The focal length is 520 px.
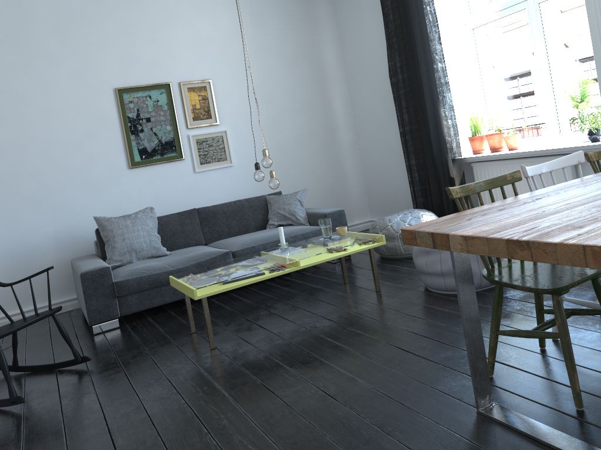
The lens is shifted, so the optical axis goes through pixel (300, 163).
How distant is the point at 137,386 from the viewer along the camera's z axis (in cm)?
275

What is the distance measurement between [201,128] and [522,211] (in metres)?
4.07

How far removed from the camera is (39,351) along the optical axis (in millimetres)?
3698

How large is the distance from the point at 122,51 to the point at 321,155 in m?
2.49

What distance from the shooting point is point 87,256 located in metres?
4.61

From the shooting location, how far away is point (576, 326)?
99.9 inches

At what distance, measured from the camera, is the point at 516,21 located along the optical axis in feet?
15.5

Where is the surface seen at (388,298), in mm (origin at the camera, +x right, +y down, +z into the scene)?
(595, 917, 3503)

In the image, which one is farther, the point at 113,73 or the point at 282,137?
the point at 282,137

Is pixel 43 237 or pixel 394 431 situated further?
pixel 43 237

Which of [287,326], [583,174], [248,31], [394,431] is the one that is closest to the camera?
[394,431]

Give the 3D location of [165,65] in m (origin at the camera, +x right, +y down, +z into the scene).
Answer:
(-1.41, -1.02, 5.38)

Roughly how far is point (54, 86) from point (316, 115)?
9.28ft

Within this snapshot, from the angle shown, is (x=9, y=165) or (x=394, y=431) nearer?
(x=394, y=431)

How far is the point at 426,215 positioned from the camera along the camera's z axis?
4.61 metres

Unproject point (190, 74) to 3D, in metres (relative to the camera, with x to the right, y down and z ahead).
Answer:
(-1.17, -0.95, 5.50)

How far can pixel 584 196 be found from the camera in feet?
6.68

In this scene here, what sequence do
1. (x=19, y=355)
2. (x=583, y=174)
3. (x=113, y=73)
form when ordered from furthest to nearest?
(x=113, y=73), (x=583, y=174), (x=19, y=355)

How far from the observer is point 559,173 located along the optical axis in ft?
13.4

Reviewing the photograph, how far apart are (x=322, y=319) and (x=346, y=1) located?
13.4 ft

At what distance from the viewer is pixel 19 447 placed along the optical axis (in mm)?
2297

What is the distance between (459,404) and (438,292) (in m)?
1.46

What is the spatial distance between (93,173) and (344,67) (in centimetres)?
319
